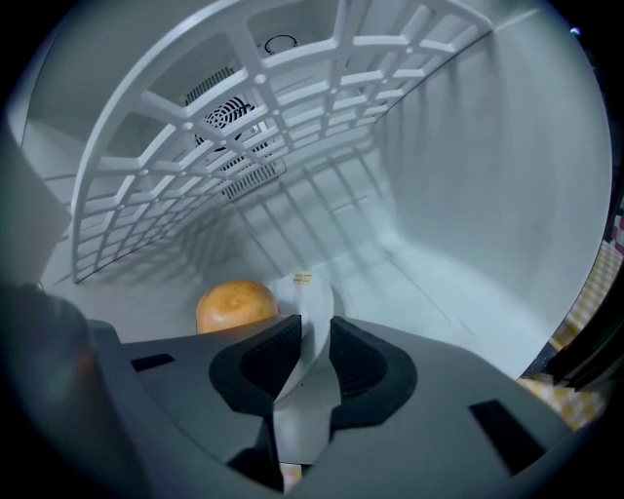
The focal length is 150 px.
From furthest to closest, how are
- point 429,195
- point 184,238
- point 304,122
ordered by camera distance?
point 184,238 > point 429,195 > point 304,122

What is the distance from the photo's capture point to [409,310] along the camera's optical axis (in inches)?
4.30

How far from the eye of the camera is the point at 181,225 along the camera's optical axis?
19.4cm

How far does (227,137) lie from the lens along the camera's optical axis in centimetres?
6.5

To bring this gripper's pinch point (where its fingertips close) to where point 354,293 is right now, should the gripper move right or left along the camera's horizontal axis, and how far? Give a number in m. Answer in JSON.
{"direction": "right", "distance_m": 0.053}

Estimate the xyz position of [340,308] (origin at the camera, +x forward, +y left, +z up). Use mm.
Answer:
(145, -28, -63)

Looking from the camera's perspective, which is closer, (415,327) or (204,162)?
(415,327)

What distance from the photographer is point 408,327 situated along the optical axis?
97mm

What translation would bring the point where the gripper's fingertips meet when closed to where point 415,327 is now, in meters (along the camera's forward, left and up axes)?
(-0.013, -0.088, -0.010)

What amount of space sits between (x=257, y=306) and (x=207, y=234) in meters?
0.17

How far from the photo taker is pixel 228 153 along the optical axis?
8.9 cm

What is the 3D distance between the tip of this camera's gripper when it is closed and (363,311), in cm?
6.1

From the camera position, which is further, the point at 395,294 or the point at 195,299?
the point at 195,299

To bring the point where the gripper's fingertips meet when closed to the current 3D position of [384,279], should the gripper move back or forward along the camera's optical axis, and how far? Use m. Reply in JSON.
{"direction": "forward", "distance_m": 0.047}

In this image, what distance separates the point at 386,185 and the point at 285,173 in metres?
0.14

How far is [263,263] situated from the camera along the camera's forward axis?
8.68 inches

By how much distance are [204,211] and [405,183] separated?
0.27m

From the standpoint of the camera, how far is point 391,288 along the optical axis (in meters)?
0.14

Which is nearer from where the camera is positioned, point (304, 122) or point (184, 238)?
point (304, 122)

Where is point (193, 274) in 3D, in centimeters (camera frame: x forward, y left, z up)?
(21.7, 21.2, -4.8)

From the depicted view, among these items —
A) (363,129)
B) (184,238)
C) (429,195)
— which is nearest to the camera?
(429,195)

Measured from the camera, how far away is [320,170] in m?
0.18

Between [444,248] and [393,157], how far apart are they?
0.371ft

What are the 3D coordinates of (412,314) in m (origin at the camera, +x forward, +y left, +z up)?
(0.104, -0.084, -0.056)

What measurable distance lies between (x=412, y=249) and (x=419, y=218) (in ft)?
0.14

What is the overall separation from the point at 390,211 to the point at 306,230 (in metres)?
0.12

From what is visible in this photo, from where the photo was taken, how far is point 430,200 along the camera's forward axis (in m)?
0.12
